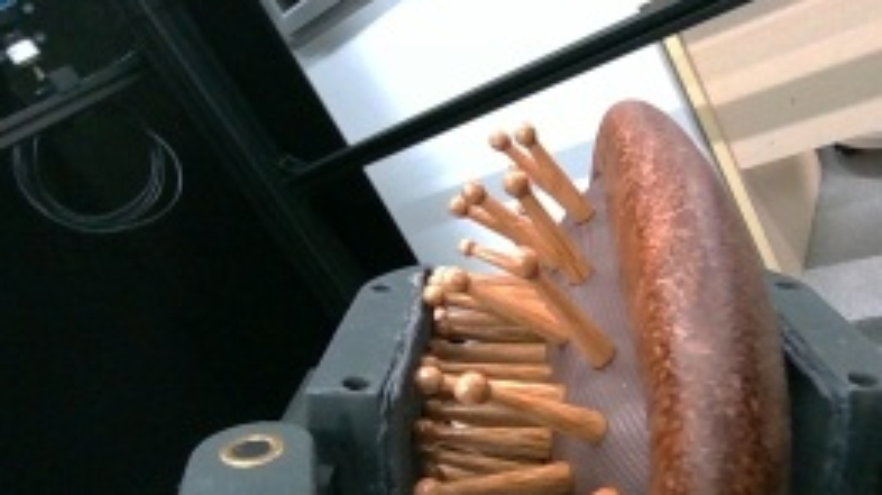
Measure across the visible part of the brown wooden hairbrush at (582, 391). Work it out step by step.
Real size: about 4.3 cm
Opposite edges: (422, 389), (785, 394)
Apparent size = sqrt((785 - 422)^2 + (394 - 389)^2) = 363 px
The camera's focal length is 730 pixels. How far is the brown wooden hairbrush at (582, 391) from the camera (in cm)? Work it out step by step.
Distance from the camera = focal length * real size / apparent size = 730 * 4.3 / 363 = 8.6 cm
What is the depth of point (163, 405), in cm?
134.8
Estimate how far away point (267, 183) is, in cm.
140.2
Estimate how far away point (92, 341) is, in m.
1.278
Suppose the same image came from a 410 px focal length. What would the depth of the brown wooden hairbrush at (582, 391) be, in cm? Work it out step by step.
Distance from the camera = focal length * real size / apparent size = 410 * 4.3 / 363 = 4.9 cm
